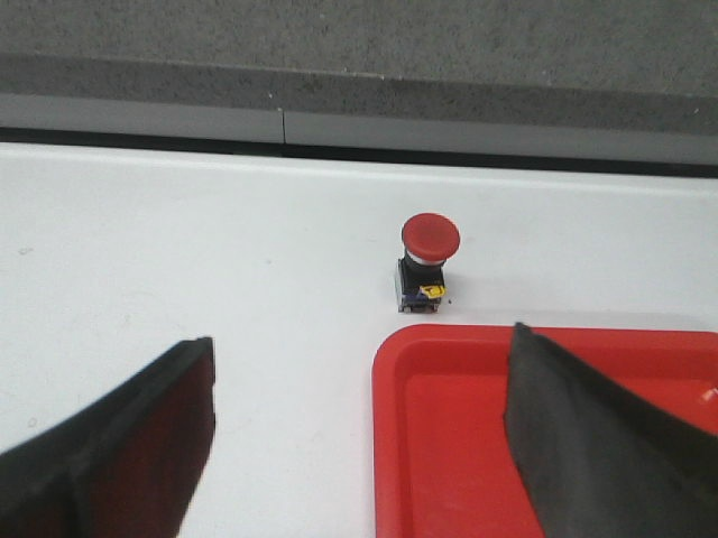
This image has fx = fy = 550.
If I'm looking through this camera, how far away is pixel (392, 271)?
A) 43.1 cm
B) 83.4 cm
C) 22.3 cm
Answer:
A)
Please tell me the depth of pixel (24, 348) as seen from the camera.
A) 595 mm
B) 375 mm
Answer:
B)
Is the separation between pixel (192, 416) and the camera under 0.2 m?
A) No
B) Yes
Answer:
B)
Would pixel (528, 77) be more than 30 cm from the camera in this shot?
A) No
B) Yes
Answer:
B)
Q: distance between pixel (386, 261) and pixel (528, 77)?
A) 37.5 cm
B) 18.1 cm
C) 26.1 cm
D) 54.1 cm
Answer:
B)
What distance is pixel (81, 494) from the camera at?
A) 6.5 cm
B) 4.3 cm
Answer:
A)
